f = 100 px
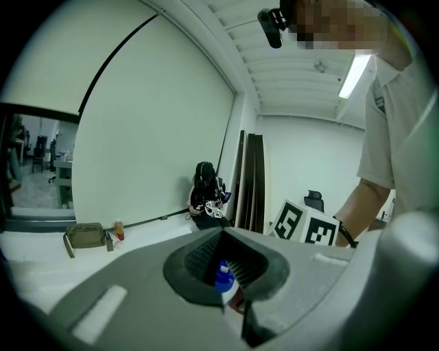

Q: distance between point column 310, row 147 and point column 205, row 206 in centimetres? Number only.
250
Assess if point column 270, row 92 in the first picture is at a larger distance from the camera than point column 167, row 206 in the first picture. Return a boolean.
True
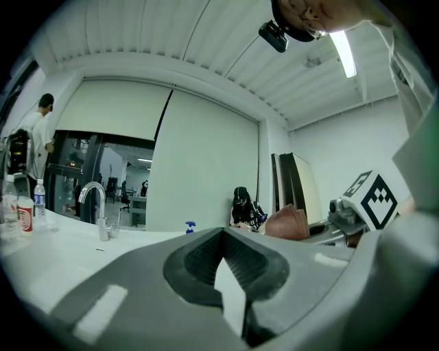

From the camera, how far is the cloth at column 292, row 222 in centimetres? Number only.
14
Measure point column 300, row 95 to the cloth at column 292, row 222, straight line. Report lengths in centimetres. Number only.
251
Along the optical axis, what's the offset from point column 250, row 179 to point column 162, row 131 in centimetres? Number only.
-64
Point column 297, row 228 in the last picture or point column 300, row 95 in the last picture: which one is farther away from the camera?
point column 300, row 95 in the last picture
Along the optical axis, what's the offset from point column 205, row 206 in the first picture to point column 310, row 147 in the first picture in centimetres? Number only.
79
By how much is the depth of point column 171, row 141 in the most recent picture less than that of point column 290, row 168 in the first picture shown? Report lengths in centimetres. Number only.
88
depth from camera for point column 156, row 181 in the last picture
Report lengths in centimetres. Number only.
104
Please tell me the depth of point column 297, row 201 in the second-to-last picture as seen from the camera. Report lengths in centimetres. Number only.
192
